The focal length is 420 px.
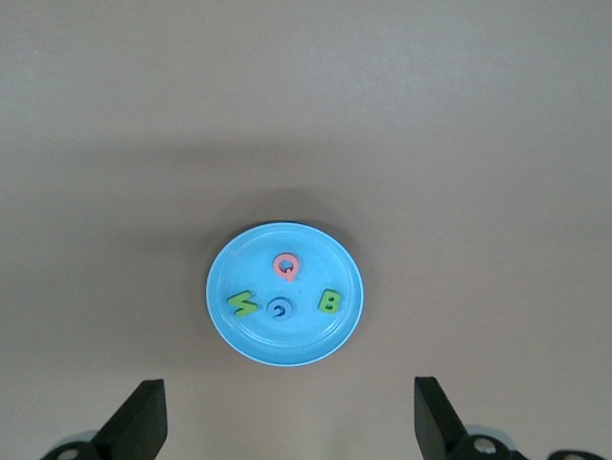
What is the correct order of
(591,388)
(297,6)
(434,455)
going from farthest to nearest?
(591,388) → (297,6) → (434,455)

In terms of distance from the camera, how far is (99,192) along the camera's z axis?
52.4 cm

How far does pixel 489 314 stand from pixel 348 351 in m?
0.20

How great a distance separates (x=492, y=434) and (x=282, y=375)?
0.33 meters

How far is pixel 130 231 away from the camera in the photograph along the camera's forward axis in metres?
0.54

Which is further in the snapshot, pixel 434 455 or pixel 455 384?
pixel 455 384

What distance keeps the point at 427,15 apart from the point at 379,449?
0.59 metres

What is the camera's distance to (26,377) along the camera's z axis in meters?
0.60

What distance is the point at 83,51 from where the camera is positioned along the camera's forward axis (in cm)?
47.9

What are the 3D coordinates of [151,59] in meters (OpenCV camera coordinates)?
(-0.175, -0.192, 0.480)

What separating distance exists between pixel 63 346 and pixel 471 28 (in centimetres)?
65.8

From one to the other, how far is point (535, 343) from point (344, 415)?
0.29 metres

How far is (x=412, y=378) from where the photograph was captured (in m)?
0.59

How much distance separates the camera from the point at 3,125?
504mm

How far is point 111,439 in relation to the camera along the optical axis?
0.11 meters

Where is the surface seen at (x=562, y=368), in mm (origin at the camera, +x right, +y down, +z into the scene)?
(360, 195, 578)

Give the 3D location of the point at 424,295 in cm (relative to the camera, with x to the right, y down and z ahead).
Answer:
(15.7, 8.6, 55.2)

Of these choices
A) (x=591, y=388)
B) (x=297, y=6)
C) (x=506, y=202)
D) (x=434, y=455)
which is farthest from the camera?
(x=591, y=388)

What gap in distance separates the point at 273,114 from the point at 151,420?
40.7 cm

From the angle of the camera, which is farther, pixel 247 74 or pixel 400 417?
pixel 400 417

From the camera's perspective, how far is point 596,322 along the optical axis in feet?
1.83

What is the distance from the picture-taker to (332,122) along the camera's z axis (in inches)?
19.46

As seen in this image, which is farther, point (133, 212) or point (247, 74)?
point (133, 212)
